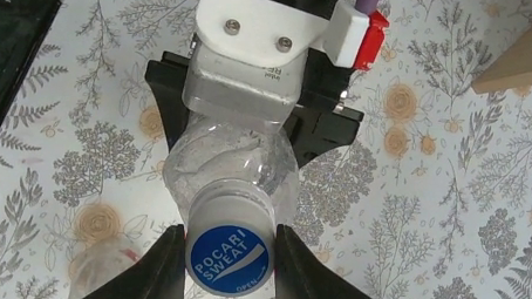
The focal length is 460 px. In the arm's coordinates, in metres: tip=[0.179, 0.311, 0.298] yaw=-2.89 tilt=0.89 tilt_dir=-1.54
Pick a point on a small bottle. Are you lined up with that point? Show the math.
Small bottle: at (233, 202)
Where the gripper would land if lowered vertically: (231, 236)
Offset right in the image: about -0.001 m
Offset up in the image: about 0.012 m
Image right, in the arm's axes = (cos(yaw), sin(yaw)) = (cos(-2.89), sin(-2.89)) = (-0.969, -0.249)
Image up, in the arm's axes = (-sin(yaw), cos(yaw)) = (0.249, -0.969)
Move = offset right * image right + offset up * image up = -0.001 * (-0.969, -0.249) + 0.012 * (0.249, -0.969) = (0.004, -0.011) m
New position = tip + move = (0.179, 0.311) + (0.004, -0.011) = (0.183, 0.300) m
Distance to move = sqrt(0.004^2 + (-0.011)^2) = 0.012 m
Lined up (within 0.02 m)? 0.012 < 0.02, so yes
